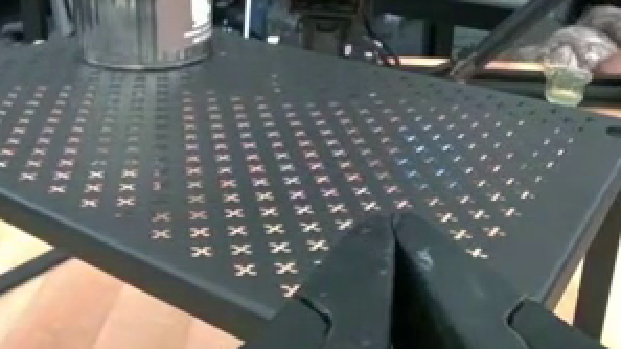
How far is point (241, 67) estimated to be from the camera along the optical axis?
13.47 inches

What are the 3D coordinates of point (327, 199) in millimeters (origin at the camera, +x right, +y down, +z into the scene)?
(5, 8, 216)

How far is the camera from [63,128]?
26.6 cm

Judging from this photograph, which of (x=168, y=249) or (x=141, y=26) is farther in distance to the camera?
(x=141, y=26)

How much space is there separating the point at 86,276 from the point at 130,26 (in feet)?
0.58

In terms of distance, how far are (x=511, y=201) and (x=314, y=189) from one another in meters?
0.06

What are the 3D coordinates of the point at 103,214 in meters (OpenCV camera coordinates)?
(-0.062, 0.012, 0.206)

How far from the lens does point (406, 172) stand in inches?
9.31

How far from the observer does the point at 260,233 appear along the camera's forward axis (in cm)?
19.9

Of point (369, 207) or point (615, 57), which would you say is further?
point (615, 57)

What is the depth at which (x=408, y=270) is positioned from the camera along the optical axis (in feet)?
0.29

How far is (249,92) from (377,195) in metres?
0.11

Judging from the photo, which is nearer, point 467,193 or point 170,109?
point 467,193

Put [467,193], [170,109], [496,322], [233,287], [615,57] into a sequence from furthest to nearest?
[615,57]
[170,109]
[467,193]
[233,287]
[496,322]

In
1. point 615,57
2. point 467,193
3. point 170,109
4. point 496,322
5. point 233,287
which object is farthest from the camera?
point 615,57

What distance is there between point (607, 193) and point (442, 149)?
6.0 centimetres

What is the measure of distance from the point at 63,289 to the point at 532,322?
394 mm

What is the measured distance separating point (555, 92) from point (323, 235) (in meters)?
0.65

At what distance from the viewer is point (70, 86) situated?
30.6 centimetres

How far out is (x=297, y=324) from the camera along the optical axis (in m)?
0.07

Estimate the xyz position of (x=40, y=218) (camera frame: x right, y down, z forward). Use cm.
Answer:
(-8.4, 1.3, 21.2)

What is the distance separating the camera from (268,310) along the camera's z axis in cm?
16.8

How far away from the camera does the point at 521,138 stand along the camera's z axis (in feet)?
0.88
